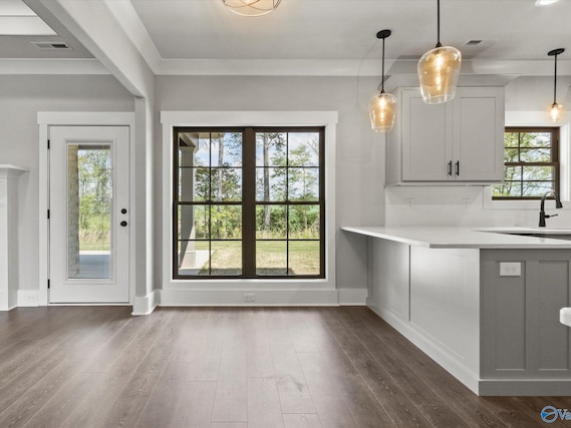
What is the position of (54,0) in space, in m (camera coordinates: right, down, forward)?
(-1.29, -1.20, 2.11)

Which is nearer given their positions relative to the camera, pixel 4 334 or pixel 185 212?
pixel 4 334

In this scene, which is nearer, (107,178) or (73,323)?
(73,323)

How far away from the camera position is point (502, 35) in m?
3.68

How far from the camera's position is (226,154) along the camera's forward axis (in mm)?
4383

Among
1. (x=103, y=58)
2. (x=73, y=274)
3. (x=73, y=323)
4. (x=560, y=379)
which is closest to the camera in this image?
(x=560, y=379)

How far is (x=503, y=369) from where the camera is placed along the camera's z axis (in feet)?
7.30

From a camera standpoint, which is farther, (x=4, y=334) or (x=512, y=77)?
(x=512, y=77)

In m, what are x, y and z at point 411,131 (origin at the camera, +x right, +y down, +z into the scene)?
(1.31, -0.85, 3.93)

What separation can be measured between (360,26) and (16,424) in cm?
381

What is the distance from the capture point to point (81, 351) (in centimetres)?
289

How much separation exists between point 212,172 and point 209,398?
8.97 feet

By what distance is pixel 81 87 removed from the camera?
421 centimetres

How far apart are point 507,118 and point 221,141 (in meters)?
3.28

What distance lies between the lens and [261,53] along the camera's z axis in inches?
160

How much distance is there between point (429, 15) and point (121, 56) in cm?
266

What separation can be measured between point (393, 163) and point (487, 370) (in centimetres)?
235

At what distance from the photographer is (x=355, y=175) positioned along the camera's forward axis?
4.33 m

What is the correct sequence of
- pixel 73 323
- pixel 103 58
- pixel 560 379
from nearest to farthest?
1. pixel 560 379
2. pixel 103 58
3. pixel 73 323

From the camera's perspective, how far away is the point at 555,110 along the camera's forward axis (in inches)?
155

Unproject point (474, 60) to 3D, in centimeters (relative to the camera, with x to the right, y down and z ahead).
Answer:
(211, -172, 427)

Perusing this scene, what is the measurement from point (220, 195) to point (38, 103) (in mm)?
2258

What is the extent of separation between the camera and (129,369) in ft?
8.40
